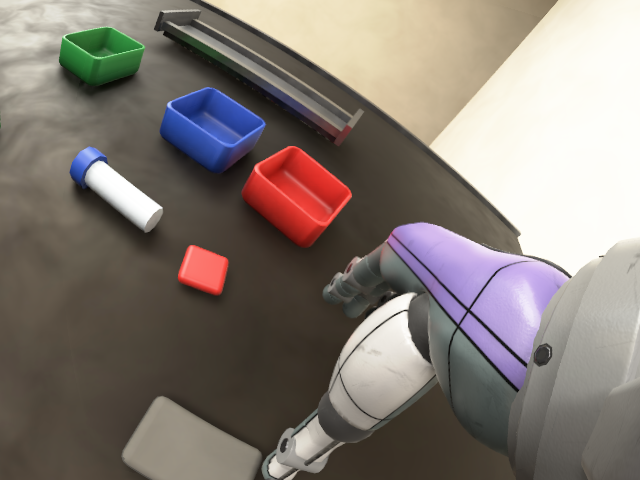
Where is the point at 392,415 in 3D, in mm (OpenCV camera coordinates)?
(23, 55, 91)

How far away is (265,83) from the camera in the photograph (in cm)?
37.3

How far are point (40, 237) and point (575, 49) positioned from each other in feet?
6.007

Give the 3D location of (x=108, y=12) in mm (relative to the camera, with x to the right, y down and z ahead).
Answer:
(-340, -366, 361)

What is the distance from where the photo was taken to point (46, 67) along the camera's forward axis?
0.745ft

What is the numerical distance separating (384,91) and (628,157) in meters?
2.748

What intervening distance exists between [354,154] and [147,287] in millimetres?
342

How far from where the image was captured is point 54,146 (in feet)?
0.624

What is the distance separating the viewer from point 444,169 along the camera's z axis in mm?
657

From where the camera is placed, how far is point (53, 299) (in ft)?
0.452

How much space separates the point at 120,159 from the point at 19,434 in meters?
0.206

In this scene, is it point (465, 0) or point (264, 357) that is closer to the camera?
point (264, 357)

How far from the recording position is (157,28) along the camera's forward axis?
0.350 metres

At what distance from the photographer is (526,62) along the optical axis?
149.2 centimetres

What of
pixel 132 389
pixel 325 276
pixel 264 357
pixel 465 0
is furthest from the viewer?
pixel 465 0

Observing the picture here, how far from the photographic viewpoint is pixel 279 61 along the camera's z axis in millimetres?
549

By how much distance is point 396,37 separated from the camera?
8.656 ft

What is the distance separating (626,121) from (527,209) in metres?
0.433

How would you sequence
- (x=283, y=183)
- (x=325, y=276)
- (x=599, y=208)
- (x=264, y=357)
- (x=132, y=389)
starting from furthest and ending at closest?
(x=599, y=208) → (x=283, y=183) → (x=325, y=276) → (x=264, y=357) → (x=132, y=389)

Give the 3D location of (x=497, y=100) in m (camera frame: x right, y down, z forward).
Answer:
(1.046, -0.822, 1.622)

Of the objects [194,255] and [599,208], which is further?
[599,208]

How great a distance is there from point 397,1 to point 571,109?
91.46 inches

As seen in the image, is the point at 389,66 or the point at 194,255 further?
the point at 389,66
